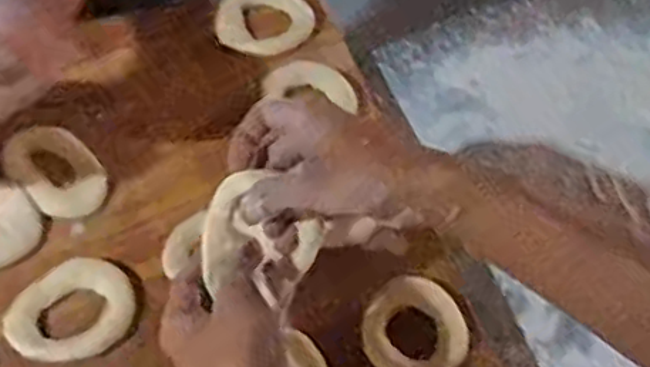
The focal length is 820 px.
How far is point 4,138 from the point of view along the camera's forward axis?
0.668 metres

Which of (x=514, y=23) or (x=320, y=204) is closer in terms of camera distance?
(x=320, y=204)

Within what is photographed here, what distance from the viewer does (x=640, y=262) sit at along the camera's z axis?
17.07 inches

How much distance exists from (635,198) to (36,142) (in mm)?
499

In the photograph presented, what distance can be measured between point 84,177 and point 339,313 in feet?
0.768

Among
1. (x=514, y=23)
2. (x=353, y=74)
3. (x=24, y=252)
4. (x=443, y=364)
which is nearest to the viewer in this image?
(x=443, y=364)

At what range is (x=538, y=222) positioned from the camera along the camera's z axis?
1.475ft

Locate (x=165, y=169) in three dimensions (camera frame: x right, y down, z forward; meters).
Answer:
(-0.127, -0.011, 0.683)

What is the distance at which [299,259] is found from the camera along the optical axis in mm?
531

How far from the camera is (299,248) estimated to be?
0.531 metres

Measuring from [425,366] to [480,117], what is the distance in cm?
25.8

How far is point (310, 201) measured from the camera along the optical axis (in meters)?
0.482

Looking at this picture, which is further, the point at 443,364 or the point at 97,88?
the point at 97,88

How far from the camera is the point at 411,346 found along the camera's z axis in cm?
58.8

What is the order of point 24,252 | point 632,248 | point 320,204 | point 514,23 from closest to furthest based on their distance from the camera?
point 632,248, point 320,204, point 24,252, point 514,23

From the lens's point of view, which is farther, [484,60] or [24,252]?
[484,60]

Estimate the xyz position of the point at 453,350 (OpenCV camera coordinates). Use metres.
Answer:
(0.092, 0.119, 0.588)

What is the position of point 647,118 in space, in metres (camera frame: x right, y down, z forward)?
(0.299, -0.060, 0.737)

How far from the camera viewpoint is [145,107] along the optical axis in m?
0.706

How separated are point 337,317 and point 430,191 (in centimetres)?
17.2

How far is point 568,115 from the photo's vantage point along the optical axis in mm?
748

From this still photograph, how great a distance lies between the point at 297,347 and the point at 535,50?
1.251ft

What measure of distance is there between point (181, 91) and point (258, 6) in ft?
0.360
